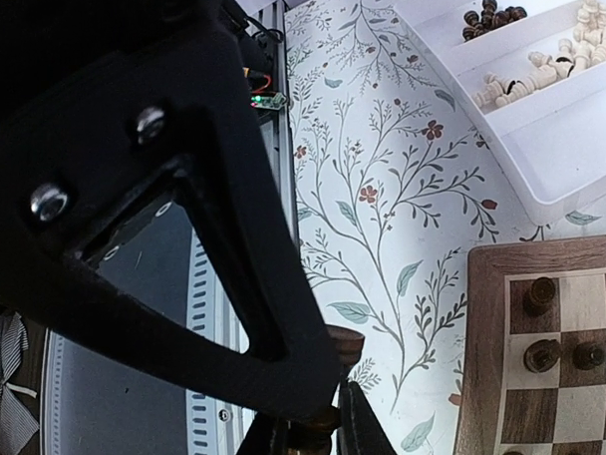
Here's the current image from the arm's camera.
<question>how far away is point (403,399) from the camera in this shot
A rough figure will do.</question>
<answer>Estimated at 19 centimetres.</answer>
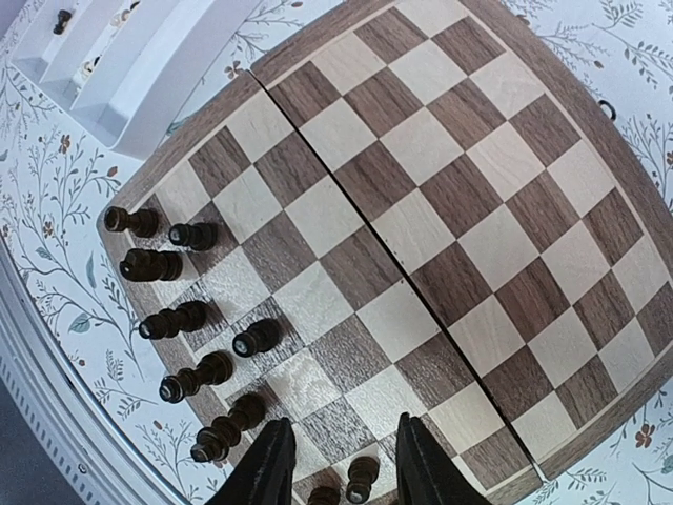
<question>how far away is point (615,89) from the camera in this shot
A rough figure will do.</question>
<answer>Estimated at 17 centimetres.</answer>
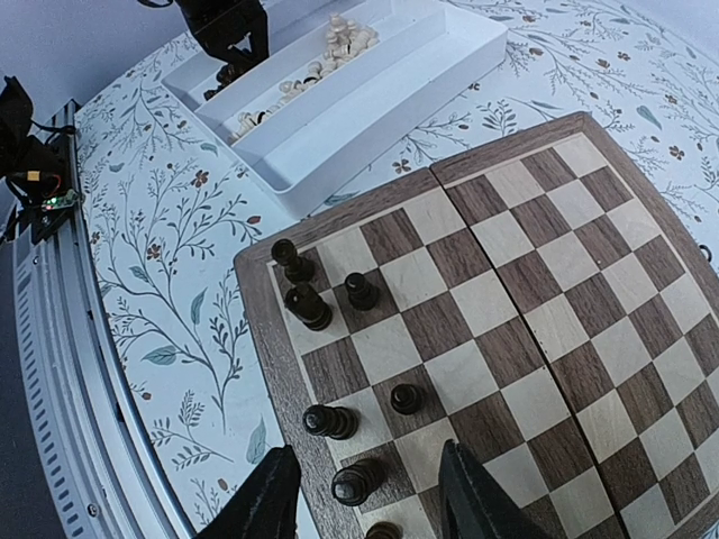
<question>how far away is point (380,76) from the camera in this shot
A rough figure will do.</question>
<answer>Estimated at 33 centimetres.</answer>
